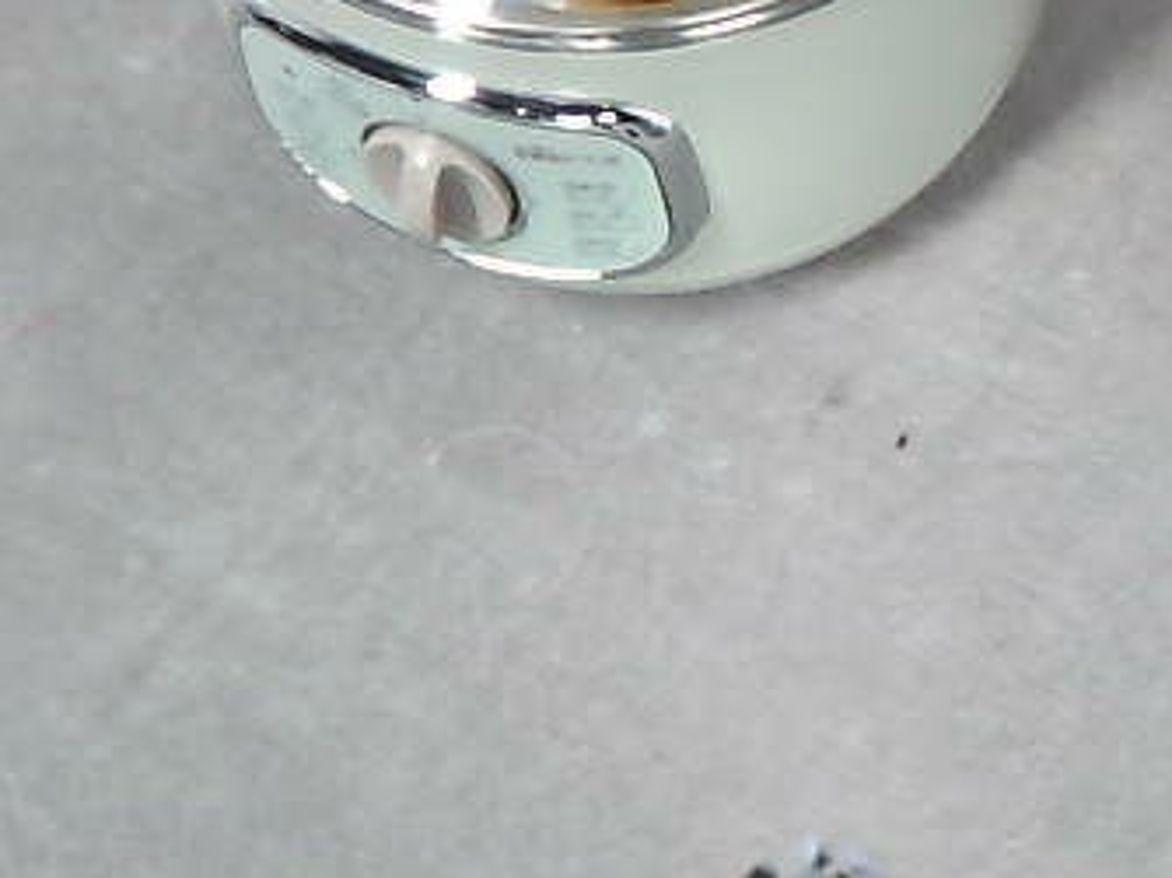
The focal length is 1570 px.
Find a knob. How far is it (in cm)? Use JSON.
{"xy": [446, 194], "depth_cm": 38.7}
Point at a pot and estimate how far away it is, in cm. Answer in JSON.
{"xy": [694, 131], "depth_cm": 36.9}
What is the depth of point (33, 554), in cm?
45.1
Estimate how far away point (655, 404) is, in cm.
46.6
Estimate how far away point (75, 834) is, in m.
0.43
